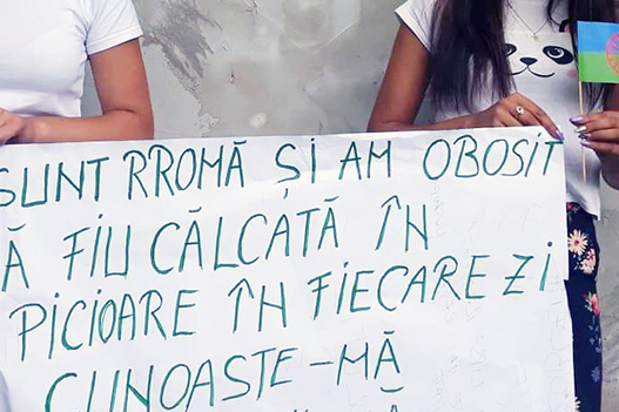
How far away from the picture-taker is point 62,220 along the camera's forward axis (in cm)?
204

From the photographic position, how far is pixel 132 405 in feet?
6.69

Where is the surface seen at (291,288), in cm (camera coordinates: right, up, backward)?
(-3, -16, -210)

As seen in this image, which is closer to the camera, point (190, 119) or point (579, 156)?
point (579, 156)

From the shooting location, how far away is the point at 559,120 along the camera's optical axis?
216 centimetres

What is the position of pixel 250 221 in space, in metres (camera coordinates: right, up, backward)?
(-0.11, -0.03, -2.10)

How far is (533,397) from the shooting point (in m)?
2.09

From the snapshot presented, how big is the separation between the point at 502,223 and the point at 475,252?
77 mm

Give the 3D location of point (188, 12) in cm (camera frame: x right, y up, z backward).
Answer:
(-32, 51, -283)

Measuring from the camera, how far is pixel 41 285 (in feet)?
6.65

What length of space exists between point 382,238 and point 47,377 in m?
0.68

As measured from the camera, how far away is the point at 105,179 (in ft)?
6.77

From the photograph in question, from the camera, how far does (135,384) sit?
2044 mm

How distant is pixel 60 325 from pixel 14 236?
187 mm

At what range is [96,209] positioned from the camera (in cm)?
206

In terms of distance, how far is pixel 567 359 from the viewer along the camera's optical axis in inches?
82.4

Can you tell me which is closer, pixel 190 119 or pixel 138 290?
pixel 138 290

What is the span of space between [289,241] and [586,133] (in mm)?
606

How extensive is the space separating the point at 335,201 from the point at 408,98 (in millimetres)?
335

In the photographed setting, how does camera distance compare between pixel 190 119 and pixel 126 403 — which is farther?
pixel 190 119

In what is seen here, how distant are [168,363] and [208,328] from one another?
0.33ft
